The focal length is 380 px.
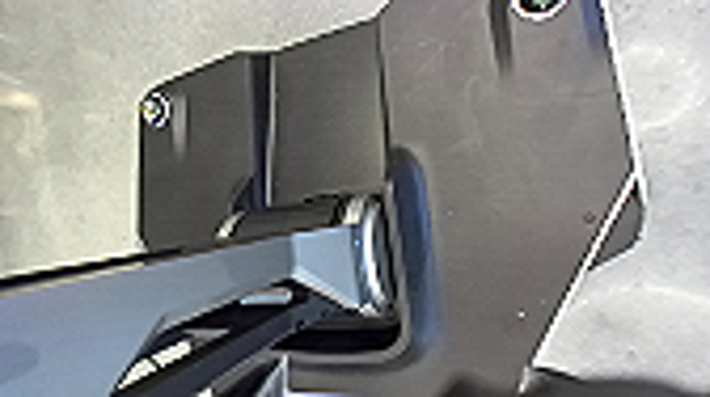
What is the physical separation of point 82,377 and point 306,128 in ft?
1.362

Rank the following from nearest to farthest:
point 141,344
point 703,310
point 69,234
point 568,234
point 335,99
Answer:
1. point 141,344
2. point 568,234
3. point 335,99
4. point 703,310
5. point 69,234

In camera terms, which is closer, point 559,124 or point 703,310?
point 559,124

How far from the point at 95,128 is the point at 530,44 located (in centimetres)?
109.2

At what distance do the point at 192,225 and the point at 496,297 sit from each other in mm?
416

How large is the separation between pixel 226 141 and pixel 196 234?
0.139 meters

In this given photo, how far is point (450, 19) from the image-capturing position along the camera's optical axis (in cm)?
41.9

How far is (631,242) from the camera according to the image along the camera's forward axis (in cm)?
38.5

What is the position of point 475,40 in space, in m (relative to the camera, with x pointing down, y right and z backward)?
(-0.169, 0.129, -0.405)

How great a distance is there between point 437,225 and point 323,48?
12.41 inches

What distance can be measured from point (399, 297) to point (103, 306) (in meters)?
0.269

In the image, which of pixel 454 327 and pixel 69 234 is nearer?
pixel 454 327

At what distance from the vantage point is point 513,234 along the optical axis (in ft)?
1.215

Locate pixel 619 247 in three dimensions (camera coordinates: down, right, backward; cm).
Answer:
(5.0, 27.1, -38.9)

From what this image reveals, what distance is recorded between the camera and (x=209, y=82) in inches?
22.24

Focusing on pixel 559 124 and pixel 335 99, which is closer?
pixel 559 124

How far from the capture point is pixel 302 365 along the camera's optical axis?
421 millimetres

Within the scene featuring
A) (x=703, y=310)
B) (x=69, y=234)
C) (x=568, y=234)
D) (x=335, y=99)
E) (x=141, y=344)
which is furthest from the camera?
(x=69, y=234)

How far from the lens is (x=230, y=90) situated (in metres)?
0.547

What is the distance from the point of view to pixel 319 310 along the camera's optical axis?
0.319 m

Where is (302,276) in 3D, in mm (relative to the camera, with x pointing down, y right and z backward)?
(60, -40, -292)

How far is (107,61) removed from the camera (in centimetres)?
100.5

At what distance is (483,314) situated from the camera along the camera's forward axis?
0.369 metres
